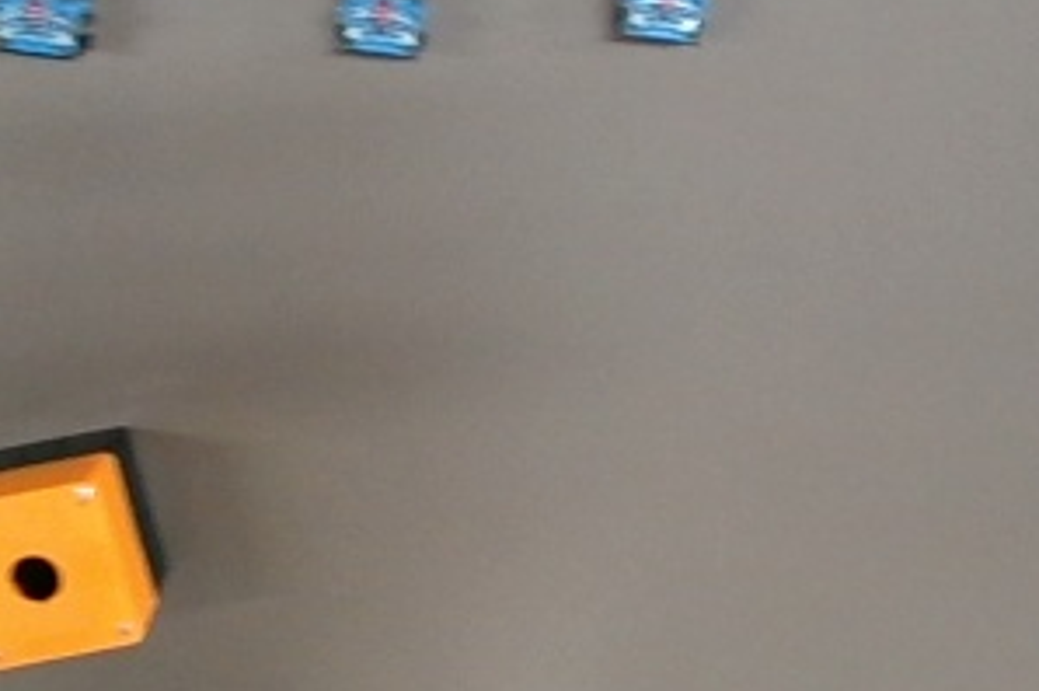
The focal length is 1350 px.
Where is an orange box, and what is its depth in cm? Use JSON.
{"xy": [47, 549], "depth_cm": 56.4}
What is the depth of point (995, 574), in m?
0.673
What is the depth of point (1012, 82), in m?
0.603
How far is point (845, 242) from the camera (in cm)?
61.9
